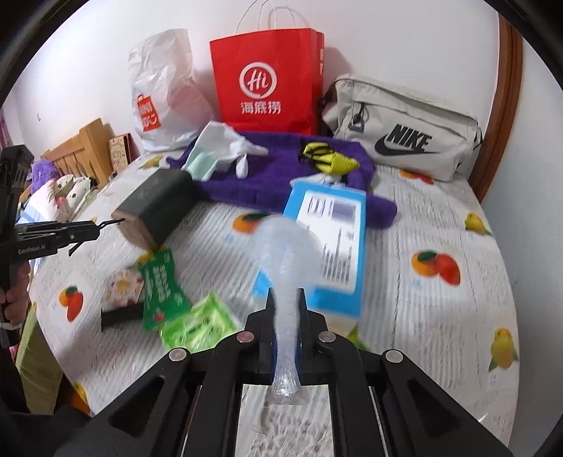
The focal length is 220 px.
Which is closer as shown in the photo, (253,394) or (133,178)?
(253,394)

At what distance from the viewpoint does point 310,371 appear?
0.205 ft

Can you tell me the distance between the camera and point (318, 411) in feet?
0.464

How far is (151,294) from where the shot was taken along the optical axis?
0.203m

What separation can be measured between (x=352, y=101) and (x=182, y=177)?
0.352 meters

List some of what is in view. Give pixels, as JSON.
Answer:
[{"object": "crinkly translucent plastic bag", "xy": [289, 246]}]

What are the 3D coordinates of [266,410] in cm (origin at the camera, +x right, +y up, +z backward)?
(-1.7, -14.8, -14.4)

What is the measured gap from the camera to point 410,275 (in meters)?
0.232

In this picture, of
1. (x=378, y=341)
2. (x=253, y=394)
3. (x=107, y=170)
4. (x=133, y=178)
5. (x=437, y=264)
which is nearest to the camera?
(x=253, y=394)

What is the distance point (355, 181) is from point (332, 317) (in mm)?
216

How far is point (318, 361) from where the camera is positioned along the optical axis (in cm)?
6.7

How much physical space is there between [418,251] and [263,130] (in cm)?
40.1

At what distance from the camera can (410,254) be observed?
9.94 inches

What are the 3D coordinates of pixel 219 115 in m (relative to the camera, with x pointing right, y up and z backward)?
(-0.175, 0.323, -0.481)

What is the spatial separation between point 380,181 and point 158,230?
0.377 metres

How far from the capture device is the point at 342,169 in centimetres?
31.7

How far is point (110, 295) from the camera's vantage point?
0.214m

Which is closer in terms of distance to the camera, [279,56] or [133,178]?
[279,56]
